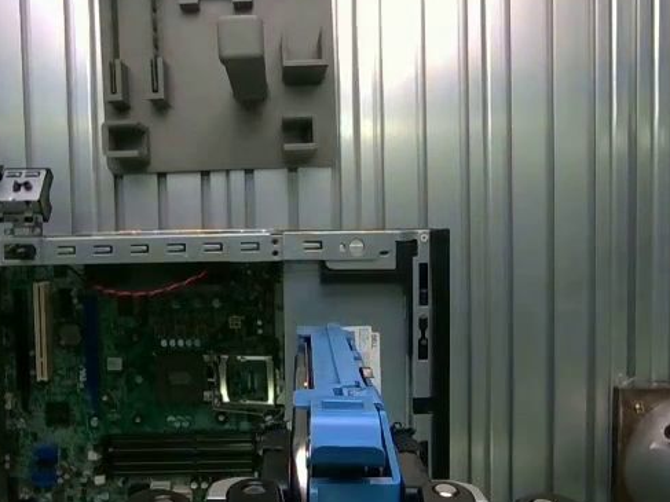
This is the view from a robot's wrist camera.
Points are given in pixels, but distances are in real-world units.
Measure the point at [623, 297] to the point at [636, 248], straight line. Answer in a sentence. A straight line from the point at [623, 297] to the point at [636, 248] would be 4.8 cm long.
Determine the distance from the point at [626, 101] to the point at [524, 77]. Reply in plain English. Straight-line distance, the point at [626, 101] to the point at [524, 77]: 9.9 cm.
Give me the depth of the point at [508, 15]. Answer in a sentence. The point at [508, 15] has a depth from the camera of 50.8 cm.
Camera distance of the point at [43, 190]? Answer in a sentence. The camera sees the point at [43, 190] at a depth of 35.2 cm.
Between the point at [117, 123] and the point at [508, 15], what's the distance? Answer in a sentence. The vector from the point at [117, 123] to the point at [508, 15] has a length of 36.2 cm.
how about the point at [524, 77], is it farther than 70 cm from the camera No.
Along the viewing direction, how far away is the point at [117, 123]? Answer in a sentence. Judging by eye, the point at [117, 123] is 43.3 cm from the camera.
